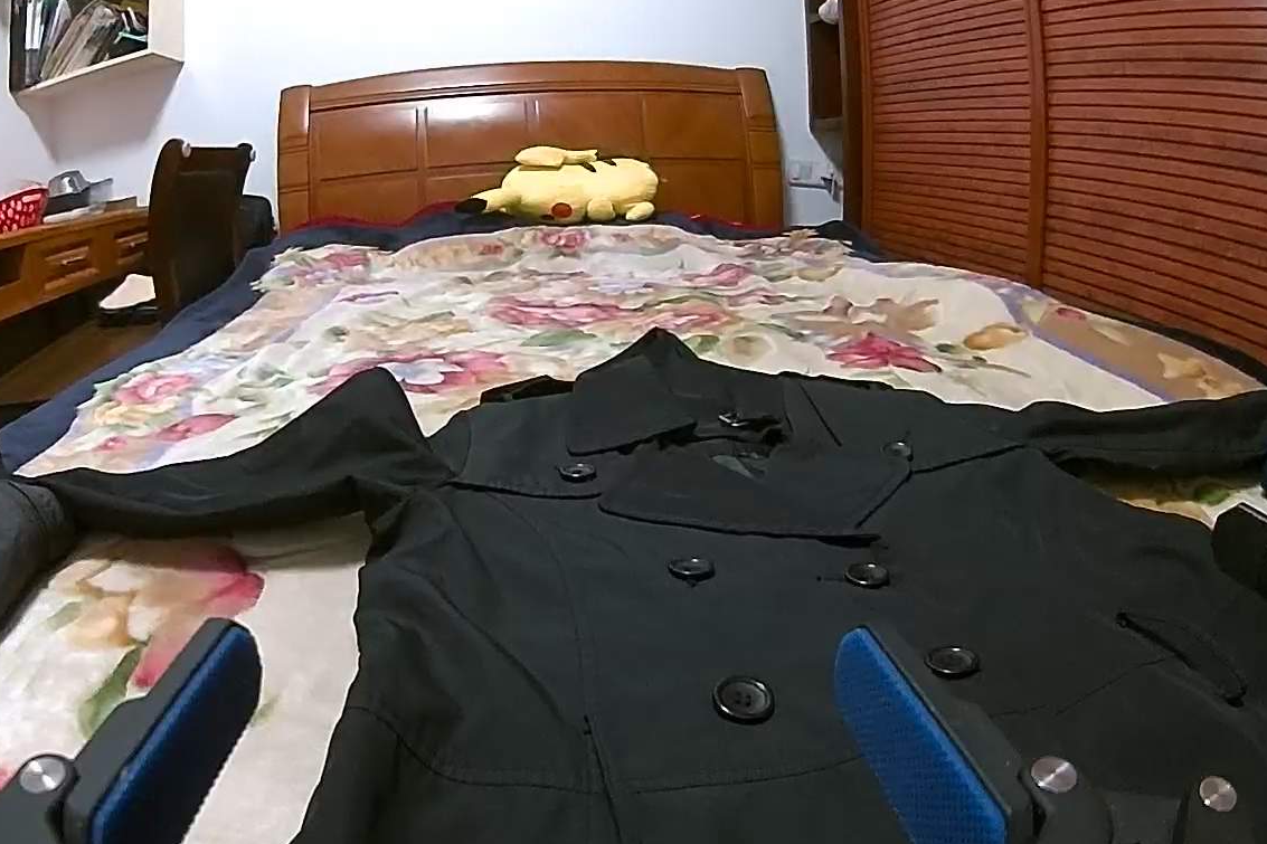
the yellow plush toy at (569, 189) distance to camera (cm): 162.3
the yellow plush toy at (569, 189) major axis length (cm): 39.1
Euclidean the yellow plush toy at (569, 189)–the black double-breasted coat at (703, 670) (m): 1.522
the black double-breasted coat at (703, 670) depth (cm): 26.7
